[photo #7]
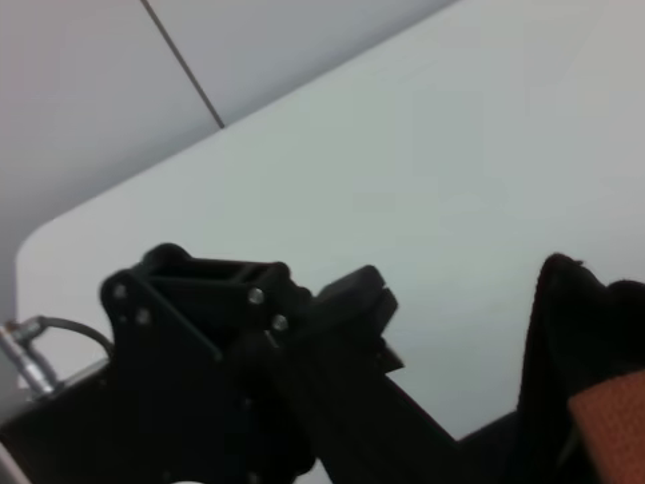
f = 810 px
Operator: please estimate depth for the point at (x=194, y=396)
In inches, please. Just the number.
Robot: 8.7
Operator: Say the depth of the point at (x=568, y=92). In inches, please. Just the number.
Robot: 20.1
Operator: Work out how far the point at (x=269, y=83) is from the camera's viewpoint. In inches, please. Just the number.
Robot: 25.0
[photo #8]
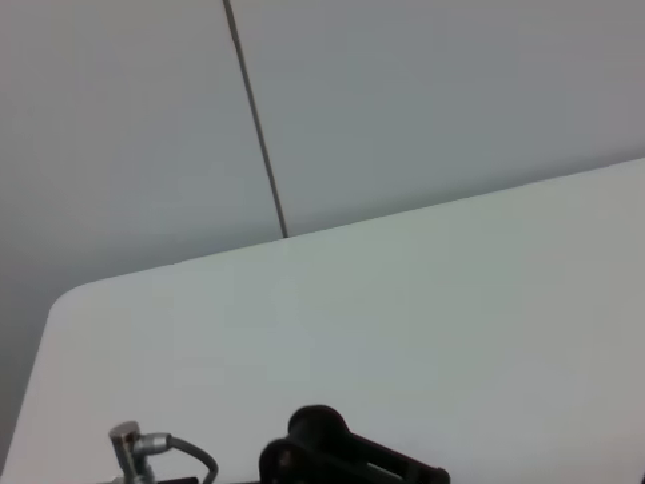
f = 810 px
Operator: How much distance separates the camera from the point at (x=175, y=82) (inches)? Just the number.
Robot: 22.6
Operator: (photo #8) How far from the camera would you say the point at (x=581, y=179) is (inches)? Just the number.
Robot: 24.8
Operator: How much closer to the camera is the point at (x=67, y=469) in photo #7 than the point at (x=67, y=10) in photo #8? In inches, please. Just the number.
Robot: 11.8
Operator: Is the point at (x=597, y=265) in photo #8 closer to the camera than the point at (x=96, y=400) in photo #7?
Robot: no
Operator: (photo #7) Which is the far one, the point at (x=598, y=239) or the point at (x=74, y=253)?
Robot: point at (x=74, y=253)
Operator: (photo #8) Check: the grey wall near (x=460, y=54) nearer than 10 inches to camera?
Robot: no
